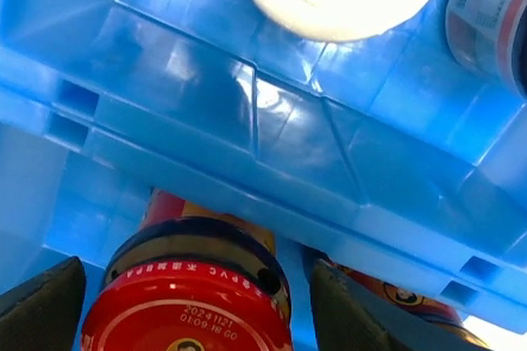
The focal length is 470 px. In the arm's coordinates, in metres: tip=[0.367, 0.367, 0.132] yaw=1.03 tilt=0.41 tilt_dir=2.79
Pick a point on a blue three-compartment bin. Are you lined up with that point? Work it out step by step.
Blue three-compartment bin: pixel (121, 69)
Going straight down, the gripper lands at: (195, 268)
Error right in the picture ≈ -0.026 m
Error up in the picture ≈ 0.057 m
Picture right, in the arm's axes = (cos(yaw), sin(yaw)) = (cos(1.03), sin(1.03)) = (0.515, 0.857)
Picture up, in the arm's axes = (-sin(yaw), cos(yaw)) = (-0.857, 0.515)
Move = error right × picture right + error up × picture up = -0.026 × (0.515, 0.857) + 0.057 × (-0.857, 0.515) = (-0.062, 0.007) m
Target = tip + move = (0.367, 0.367) + (-0.062, 0.007) = (0.305, 0.374) m
Distance to move = √((-0.062)² + 0.007²) = 0.062 m
Lined up (within 0.02 m)? 0.062 ≥ 0.02, so no
